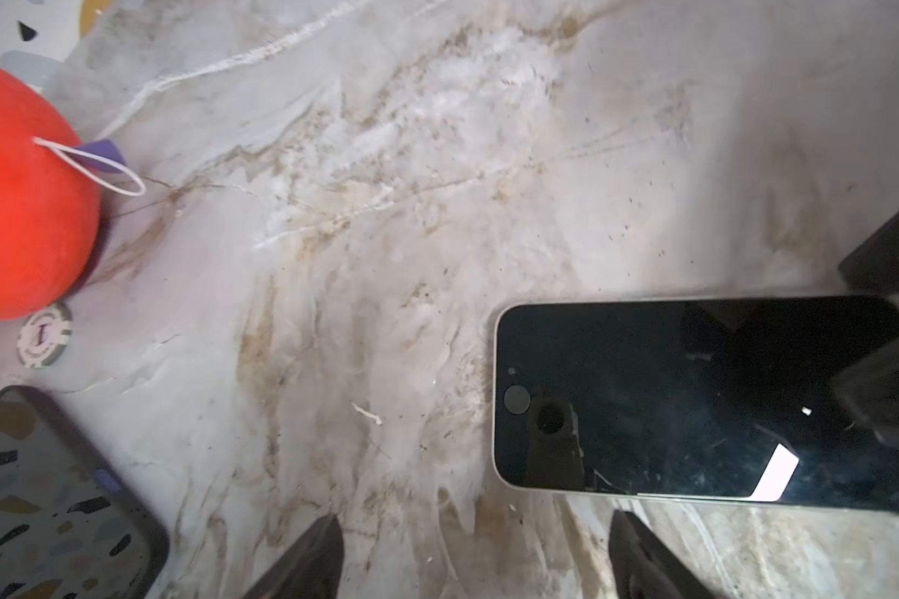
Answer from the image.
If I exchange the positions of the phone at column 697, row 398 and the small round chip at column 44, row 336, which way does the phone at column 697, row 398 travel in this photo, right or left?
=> Left
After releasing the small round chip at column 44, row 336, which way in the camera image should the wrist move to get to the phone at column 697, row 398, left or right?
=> Right
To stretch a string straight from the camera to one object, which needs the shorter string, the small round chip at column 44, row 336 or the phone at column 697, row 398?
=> The phone
